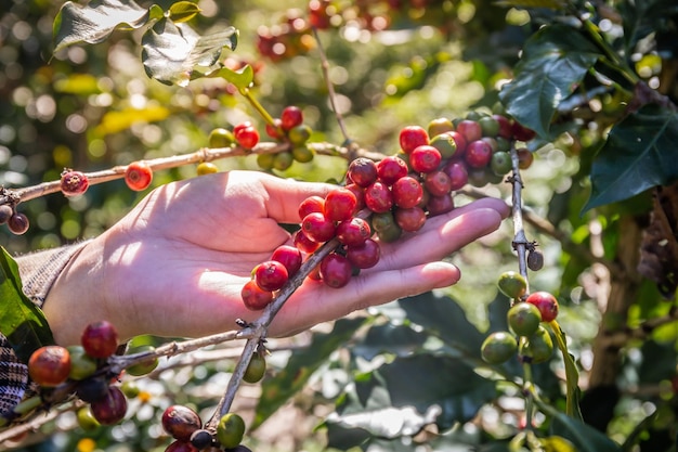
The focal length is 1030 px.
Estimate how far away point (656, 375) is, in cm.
60.9
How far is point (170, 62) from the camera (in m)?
0.424
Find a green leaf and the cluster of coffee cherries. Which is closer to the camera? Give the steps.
Green leaf: at (547, 76), depth ~ 46.2 cm
Cluster of coffee cherries: at (522, 324), depth ~ 37.9 cm
Depths: 37.9 < 46.2
Closer: cluster of coffee cherries
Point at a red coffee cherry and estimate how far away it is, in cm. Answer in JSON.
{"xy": [49, 365], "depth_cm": 35.0}
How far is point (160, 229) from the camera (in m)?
0.507
